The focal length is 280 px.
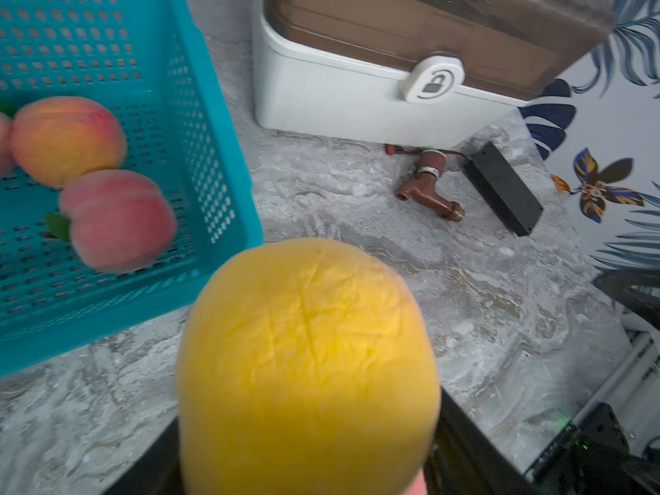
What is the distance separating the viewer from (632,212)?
0.512 metres

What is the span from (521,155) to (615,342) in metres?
0.350

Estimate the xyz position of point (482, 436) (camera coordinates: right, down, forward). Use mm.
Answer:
(40, 46, 76)

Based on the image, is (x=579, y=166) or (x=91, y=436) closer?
(x=91, y=436)

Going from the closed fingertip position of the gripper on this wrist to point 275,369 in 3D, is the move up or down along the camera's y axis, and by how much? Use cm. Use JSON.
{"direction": "up", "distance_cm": 2.1}

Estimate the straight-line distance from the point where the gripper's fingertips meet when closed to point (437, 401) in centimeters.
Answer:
4.0

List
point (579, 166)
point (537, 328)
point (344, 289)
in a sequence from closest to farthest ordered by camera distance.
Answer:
point (344, 289)
point (537, 328)
point (579, 166)

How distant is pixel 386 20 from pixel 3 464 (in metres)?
0.433

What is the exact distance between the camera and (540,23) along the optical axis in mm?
241

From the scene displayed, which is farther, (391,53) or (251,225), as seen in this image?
(391,53)

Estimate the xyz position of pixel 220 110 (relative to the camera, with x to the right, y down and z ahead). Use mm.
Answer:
(-86, -100, 209)

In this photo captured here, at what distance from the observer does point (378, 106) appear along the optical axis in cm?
30.5

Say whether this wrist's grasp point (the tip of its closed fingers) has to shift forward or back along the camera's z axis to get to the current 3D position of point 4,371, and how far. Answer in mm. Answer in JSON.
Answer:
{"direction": "forward", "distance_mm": 44}

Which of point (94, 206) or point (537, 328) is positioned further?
point (537, 328)

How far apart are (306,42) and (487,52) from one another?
0.568ft

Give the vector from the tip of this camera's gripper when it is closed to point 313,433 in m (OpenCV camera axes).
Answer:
(-0.001, -0.009, -0.038)

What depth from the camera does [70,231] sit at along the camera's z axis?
20.6 centimetres

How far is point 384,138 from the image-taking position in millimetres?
374

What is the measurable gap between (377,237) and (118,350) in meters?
0.295

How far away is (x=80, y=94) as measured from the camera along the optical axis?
264 mm

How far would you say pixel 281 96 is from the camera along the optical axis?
275 mm

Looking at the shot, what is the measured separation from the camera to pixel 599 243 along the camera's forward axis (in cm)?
56.2

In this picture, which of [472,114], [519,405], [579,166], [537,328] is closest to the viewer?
[472,114]

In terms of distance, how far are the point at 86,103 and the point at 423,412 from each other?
303 mm

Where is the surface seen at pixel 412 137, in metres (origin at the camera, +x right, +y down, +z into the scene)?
(0.114, -0.143, 0.381)

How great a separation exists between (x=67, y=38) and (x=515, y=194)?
0.583m

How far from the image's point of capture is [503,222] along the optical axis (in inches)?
18.28
